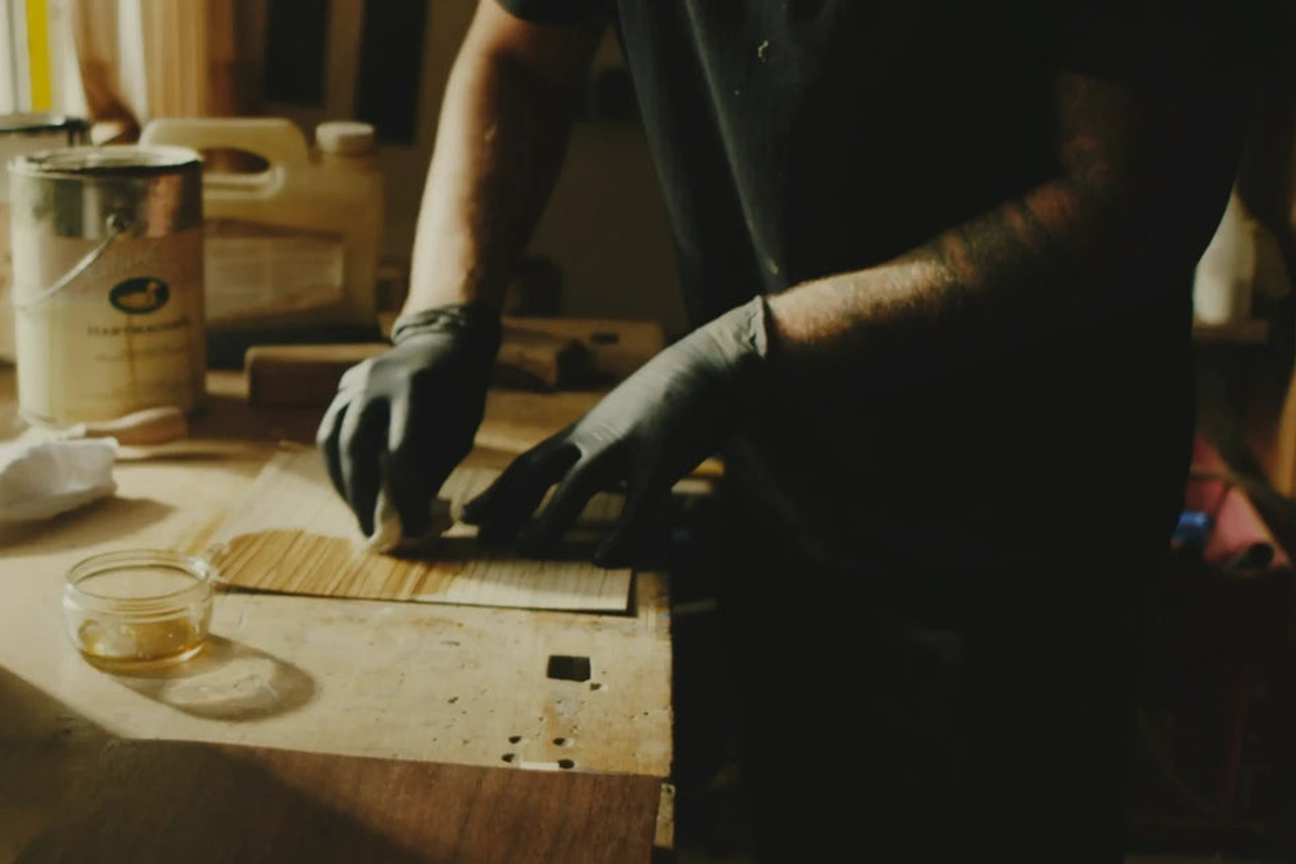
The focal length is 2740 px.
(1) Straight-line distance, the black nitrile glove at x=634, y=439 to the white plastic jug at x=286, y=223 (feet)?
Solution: 1.8 ft
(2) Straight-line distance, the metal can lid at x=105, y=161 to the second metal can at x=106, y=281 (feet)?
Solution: 0.3 ft
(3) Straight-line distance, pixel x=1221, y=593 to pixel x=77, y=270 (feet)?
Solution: 3.8 ft
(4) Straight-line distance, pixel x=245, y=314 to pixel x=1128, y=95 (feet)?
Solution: 2.6 ft
